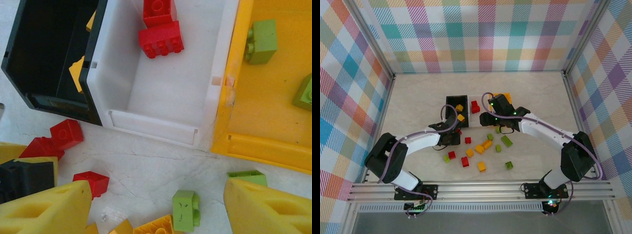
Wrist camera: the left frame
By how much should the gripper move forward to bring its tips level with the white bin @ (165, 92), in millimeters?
Something like 158 mm.
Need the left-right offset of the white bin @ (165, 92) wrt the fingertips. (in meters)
Approximately 0.013 m to the right.
